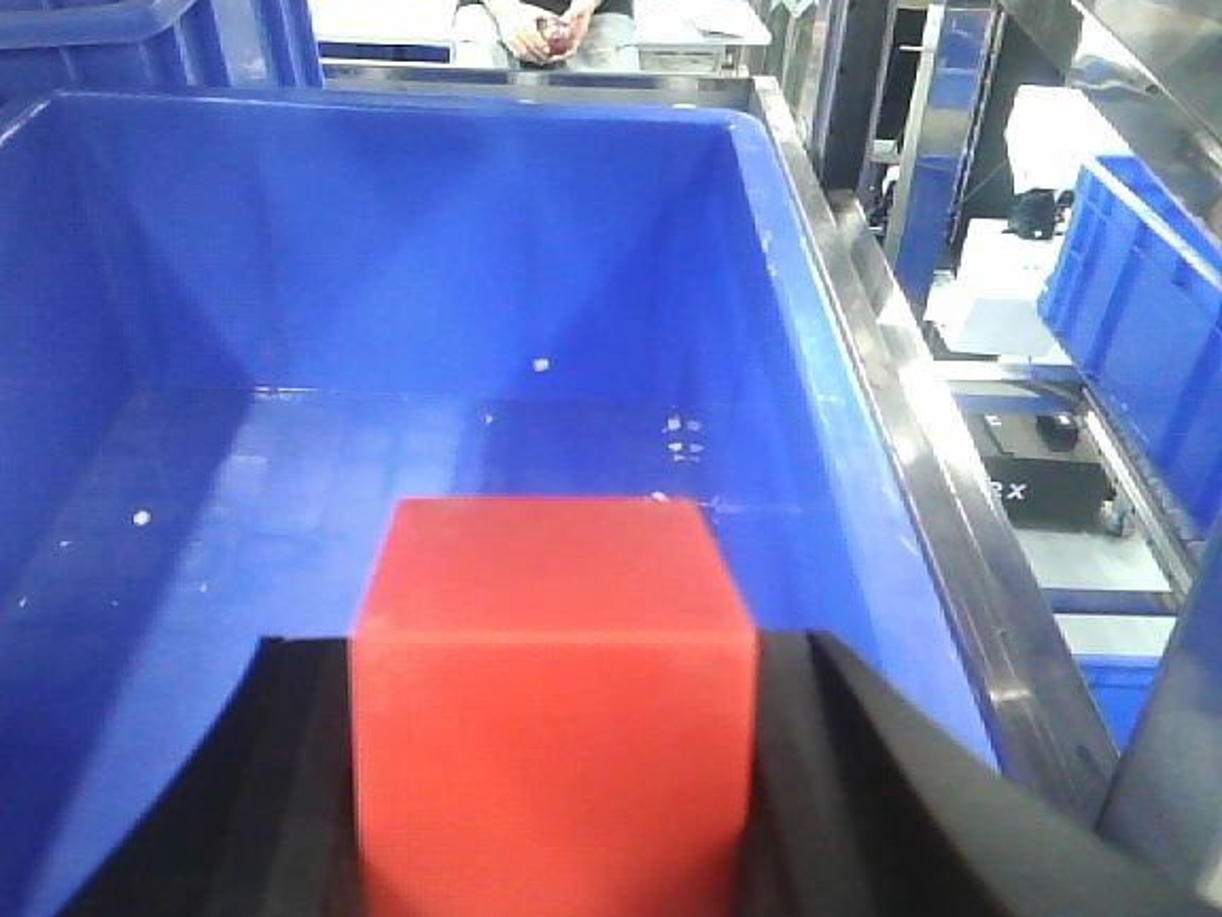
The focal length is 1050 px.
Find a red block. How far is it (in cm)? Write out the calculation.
Location: (554, 648)
Endpoints: (355, 732), (752, 732)
Span in the image = 752 - 355 = 397 px
Real span ≈ 3.2 cm
Distance = focal length · real span / span in the image = 1050 · 3.2 / 397 = 8.5 cm
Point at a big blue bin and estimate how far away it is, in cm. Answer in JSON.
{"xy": [183, 330], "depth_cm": 57.4}
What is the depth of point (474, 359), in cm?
57.7
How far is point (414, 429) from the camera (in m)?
0.568
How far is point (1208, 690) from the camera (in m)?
0.328
